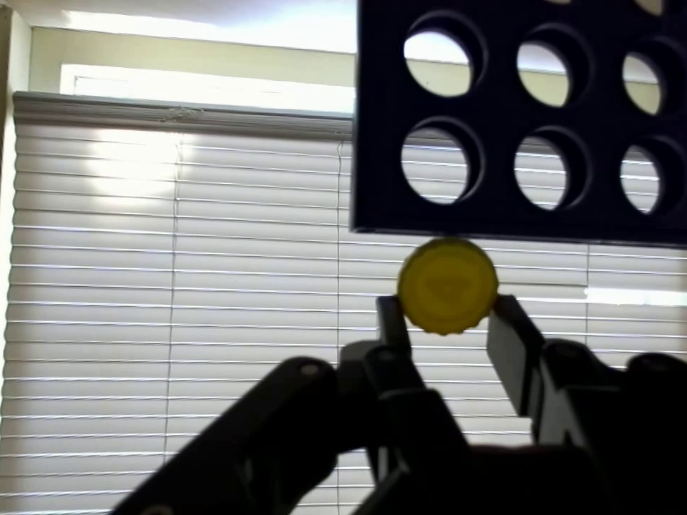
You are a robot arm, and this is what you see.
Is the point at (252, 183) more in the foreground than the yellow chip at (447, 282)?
Nope.
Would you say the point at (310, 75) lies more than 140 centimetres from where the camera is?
Nope.
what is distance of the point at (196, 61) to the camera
Approximately 65.5 centimetres.
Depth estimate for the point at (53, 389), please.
Approximately 59.2 centimetres.
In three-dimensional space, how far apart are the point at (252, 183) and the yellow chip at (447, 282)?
Approximately 49.8 centimetres.
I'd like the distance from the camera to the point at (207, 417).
Approximately 61.2 centimetres.
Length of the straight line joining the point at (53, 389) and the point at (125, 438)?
Approximately 9.7 centimetres.
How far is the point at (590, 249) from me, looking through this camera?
Approximately 66.7 centimetres.
